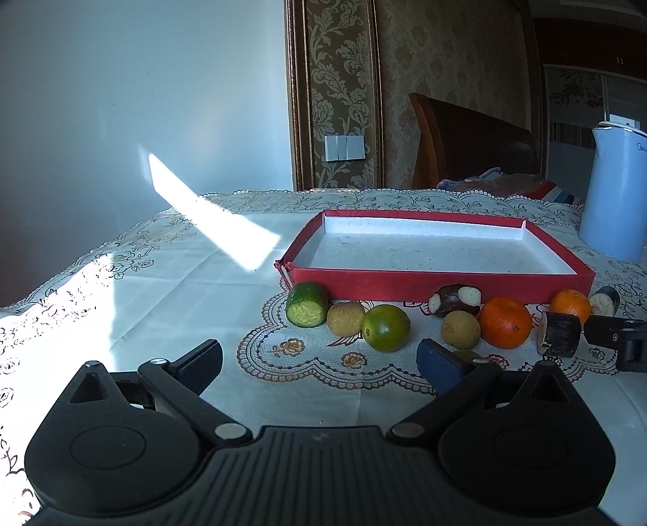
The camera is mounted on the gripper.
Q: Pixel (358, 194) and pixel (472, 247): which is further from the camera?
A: Pixel (358, 194), it's more distant.
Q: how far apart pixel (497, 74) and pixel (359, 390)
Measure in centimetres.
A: They're about 242.3 cm apart.
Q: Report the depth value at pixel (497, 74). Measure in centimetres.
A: Pixel (497, 74) sits about 158.4 cm away.
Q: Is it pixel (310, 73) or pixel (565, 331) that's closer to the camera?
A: It's pixel (565, 331).
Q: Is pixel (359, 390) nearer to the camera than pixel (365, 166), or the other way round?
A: Pixel (359, 390) sits closer.
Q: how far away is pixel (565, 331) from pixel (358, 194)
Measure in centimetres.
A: I get 57.2 cm.
